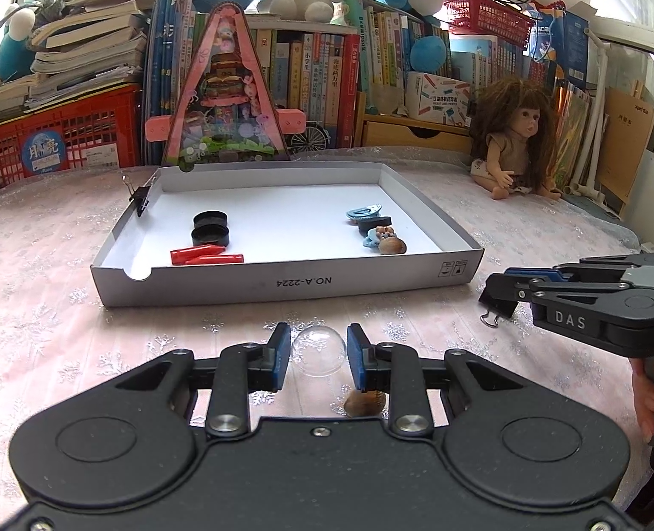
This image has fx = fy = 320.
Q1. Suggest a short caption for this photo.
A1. Gripper at work on a cluttered table

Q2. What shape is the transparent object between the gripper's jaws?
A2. It is round, like a ball.

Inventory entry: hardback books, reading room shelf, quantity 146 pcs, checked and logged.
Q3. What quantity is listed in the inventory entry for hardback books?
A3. 146 pcs

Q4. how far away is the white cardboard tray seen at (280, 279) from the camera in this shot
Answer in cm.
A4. The camera sees the white cardboard tray seen at (280, 279) at a depth of 20.6cm.

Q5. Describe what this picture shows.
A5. A black gripper holds a clear ball above a table with a pale snowflake-patterned cloth, where a shallow white box contains a few small objects, with books, a doll and toys behind it and another gripper at the right.

